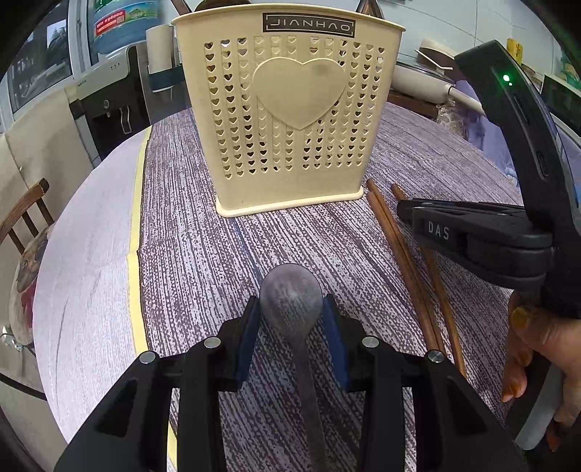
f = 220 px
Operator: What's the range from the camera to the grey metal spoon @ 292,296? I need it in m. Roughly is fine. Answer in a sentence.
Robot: The range from the camera to the grey metal spoon @ 292,296 is 0.13m.
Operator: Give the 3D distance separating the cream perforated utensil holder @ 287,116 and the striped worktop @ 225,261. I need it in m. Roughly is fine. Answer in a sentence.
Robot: distance from the cream perforated utensil holder @ 287,116 to the striped worktop @ 225,261 is roughly 0.10m
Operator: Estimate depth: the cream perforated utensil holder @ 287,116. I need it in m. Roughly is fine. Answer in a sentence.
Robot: Seen from the camera, the cream perforated utensil holder @ 287,116 lies at a depth of 0.12m.
